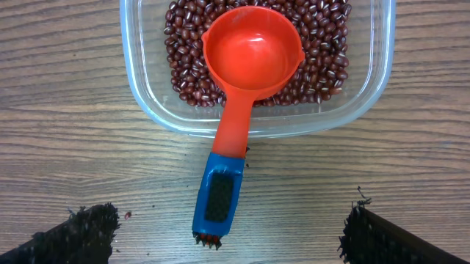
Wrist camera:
Query: What about the scoop at (253, 53), within 20 cm of the jaw tips? Return a boolean.
Result: True
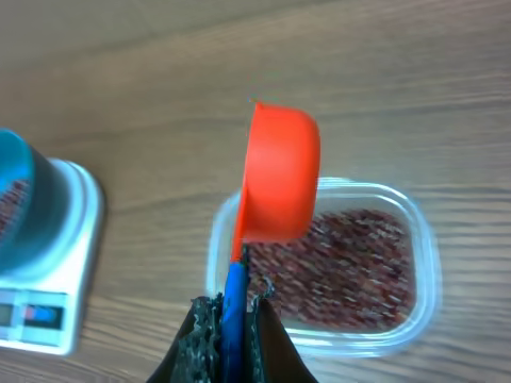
Query: What about the scale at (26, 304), within 55 cm of the jaw tips? Return a boolean.
Result: True
